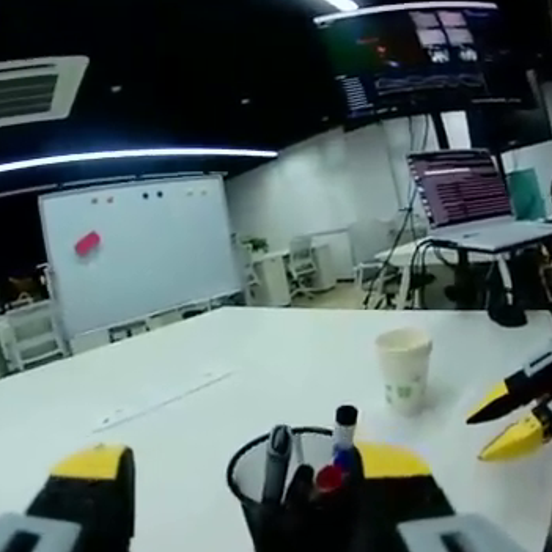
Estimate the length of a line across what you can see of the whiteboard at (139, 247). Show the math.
True size: about 57.6 cm
Opposite edges: (128, 184), (152, 313)
Apparent size = sqrt((152 - 128)^2 + (313 - 184)^2) = 131 px
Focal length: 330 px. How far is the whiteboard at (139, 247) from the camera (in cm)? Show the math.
Depth = focal length * true size / apparent size = 330 * 57.6 / 131 = 145.1 cm
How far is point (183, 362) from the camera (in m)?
0.764
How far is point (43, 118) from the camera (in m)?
2.258
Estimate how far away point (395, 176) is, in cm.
428.9
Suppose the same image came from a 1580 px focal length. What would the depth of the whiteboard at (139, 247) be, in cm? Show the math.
Depth = focal length * true size / apparent size = 1580 * 57.6 / 131 = 694.7 cm
